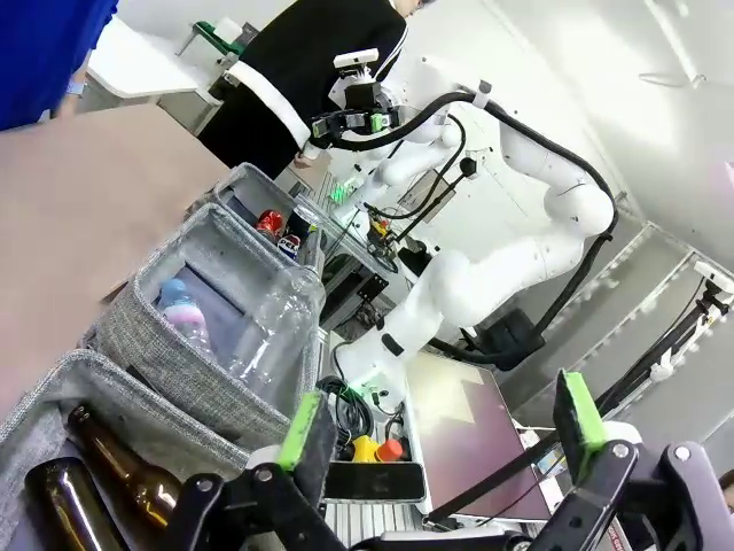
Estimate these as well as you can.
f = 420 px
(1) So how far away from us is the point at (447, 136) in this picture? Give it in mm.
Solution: I'd estimate 1746 mm.
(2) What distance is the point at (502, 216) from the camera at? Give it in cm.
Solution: The depth is 332.3 cm.
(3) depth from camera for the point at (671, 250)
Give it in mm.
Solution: Its depth is about 2642 mm.
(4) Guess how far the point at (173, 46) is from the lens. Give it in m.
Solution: Close to 1.735 m.
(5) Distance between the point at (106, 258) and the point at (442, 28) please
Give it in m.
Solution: 2.902 m
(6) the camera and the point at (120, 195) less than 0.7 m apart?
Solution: yes
